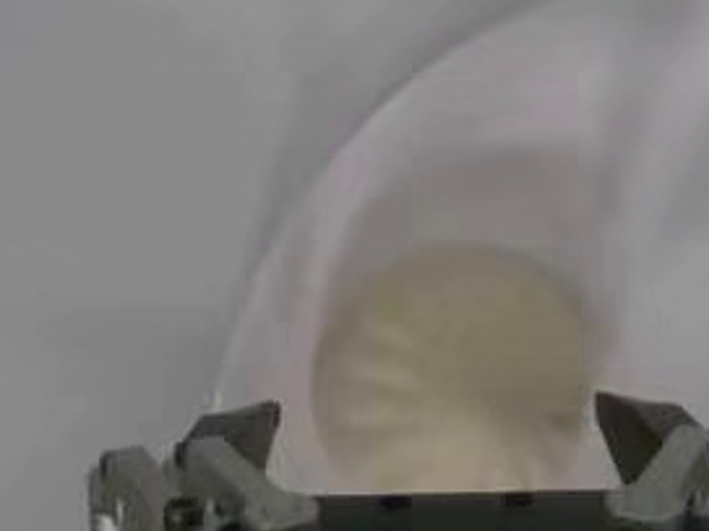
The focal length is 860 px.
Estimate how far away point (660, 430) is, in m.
0.198
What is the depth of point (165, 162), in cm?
28.4
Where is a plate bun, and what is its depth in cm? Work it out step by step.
Pixel: (452, 365)
Edge pixels: (316, 368), (593, 368)
Size in pixels = 593 - 316 = 277 px
Physical size: about 7.8 cm
Depth = focal length * physical size / size in pixels = 860 * 7.8 / 277 = 24.2 cm
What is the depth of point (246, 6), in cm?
28.8
